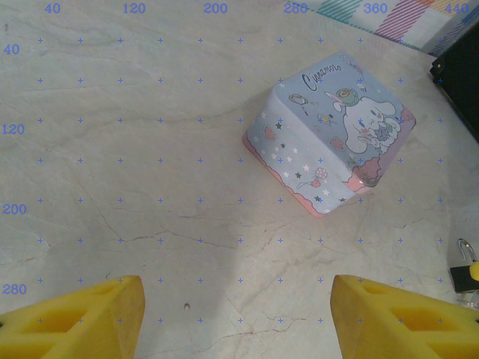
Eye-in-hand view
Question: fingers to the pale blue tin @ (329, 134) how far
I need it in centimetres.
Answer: 20.8 centimetres, roughly.

